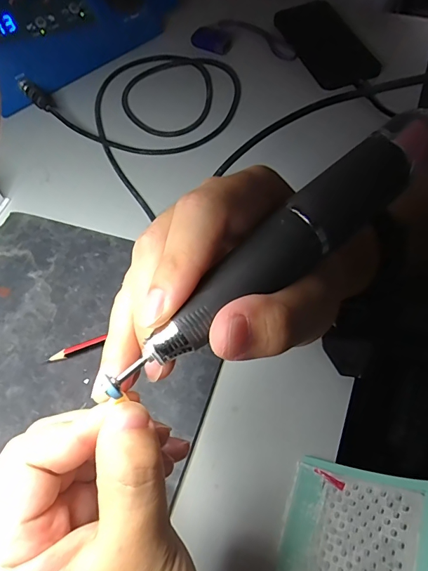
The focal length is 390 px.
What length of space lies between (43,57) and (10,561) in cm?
49.3

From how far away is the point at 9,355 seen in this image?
0.302m

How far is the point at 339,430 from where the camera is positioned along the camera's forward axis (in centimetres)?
26.0

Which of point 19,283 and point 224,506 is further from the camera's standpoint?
point 19,283

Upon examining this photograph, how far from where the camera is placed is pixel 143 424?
5.42 inches

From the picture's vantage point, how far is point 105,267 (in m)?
0.340

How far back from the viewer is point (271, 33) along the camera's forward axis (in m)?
0.524

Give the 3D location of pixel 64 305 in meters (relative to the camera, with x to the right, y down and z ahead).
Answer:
(-0.125, 0.018, 0.324)

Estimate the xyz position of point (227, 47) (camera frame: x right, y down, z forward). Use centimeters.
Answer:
(1.5, -28.6, 50.0)

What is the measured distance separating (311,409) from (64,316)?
20.5 cm

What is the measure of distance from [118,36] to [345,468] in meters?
0.511

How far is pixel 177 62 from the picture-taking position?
48.8 centimetres

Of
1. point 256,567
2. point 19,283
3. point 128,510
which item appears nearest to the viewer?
point 128,510

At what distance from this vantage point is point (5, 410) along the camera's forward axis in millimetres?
280

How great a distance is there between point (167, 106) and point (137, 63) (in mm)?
86

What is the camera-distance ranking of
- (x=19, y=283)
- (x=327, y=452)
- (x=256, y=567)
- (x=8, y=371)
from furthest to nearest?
1. (x=19, y=283)
2. (x=8, y=371)
3. (x=327, y=452)
4. (x=256, y=567)

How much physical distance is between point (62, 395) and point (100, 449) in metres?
0.174

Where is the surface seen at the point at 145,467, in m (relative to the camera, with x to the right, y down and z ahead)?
(-0.023, 0.061, 0.126)

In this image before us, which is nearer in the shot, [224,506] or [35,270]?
[224,506]

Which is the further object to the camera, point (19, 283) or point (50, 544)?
point (19, 283)

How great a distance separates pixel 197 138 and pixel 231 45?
168 millimetres

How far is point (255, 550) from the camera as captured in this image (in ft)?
0.769

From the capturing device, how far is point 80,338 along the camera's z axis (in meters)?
0.307
